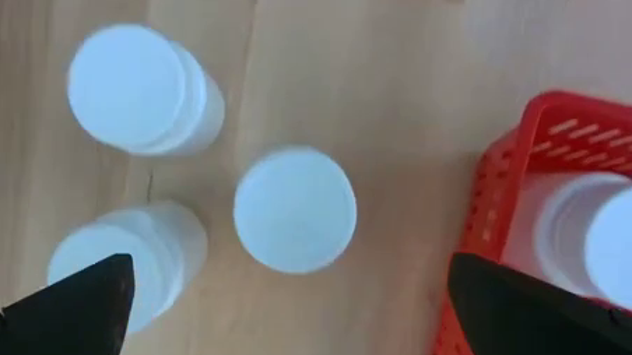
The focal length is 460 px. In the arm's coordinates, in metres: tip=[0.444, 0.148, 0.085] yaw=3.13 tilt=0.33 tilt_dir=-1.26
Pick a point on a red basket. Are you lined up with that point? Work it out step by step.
Red basket: pixel (580, 133)
Going straight down, the gripper lands at: (305, 259)
Offset right in the picture ≈ 0.094 m
Offset up in the picture ≈ 0.039 m
Picture right, in the arm's axes = (cos(yaw), sin(yaw)) = (cos(3.13), sin(3.13)) = (-1.000, 0.012)
Picture up, in the arm's axes = (-sin(yaw), cos(yaw)) = (-0.012, -1.000)
Move = offset right * picture right + offset up * picture up = 0.094 * (-1.000, 0.012) + 0.039 * (-0.012, -1.000) = (-0.094, -0.038) m
Goal = tip + move = (0.444, 0.148) + (-0.094, -0.038) = (0.350, 0.110) m
Length of the move = sqrt((-0.094)^2 + (-0.038)^2) = 0.101 m
Lined up (within 0.02 m)? 0.101 >= 0.02, so no
